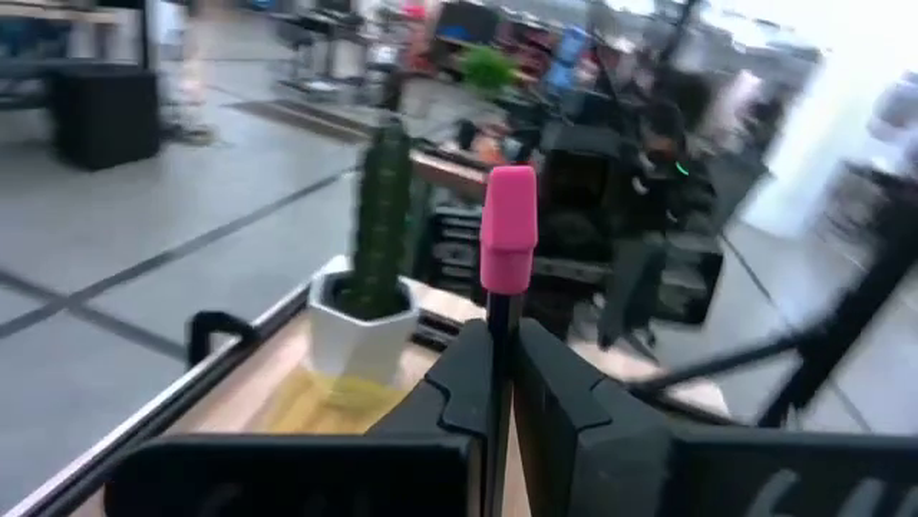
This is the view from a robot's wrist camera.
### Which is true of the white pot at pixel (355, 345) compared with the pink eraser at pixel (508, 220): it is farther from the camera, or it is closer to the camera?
Farther

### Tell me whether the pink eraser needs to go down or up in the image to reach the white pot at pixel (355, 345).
Down

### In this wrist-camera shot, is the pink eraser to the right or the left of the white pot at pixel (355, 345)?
Right

